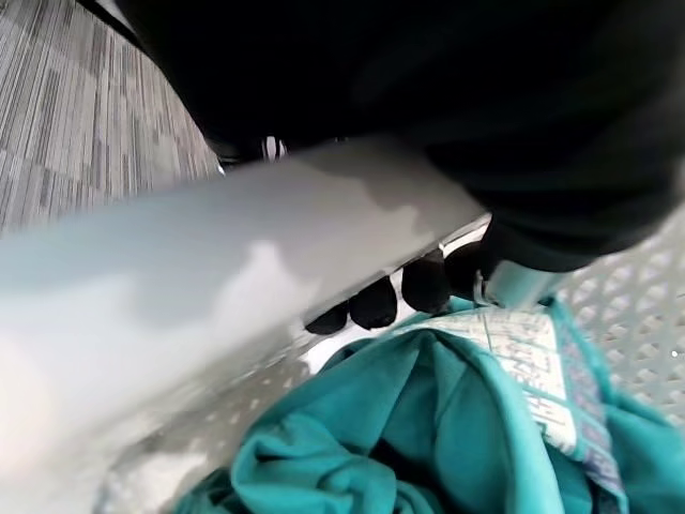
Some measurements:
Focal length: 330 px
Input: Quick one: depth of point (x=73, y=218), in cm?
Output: 5 cm
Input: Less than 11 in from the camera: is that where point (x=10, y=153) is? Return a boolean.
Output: false
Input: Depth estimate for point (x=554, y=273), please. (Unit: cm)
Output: 9 cm
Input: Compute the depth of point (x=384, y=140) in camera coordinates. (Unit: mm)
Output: 66 mm
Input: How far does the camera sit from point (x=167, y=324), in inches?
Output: 2 in
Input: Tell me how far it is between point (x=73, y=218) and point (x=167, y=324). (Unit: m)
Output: 0.02 m
